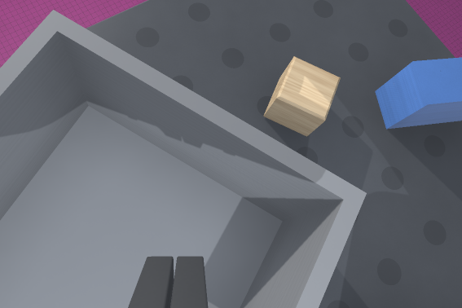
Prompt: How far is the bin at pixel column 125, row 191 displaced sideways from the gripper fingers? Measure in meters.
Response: 0.042 meters to the left

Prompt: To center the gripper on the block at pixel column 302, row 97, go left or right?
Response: right

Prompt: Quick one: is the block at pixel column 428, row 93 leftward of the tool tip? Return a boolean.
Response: false

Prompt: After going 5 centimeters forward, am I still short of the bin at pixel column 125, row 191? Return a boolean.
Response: true

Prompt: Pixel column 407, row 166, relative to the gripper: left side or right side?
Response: right

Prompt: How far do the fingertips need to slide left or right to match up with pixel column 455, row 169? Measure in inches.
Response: 7.3 inches to the right

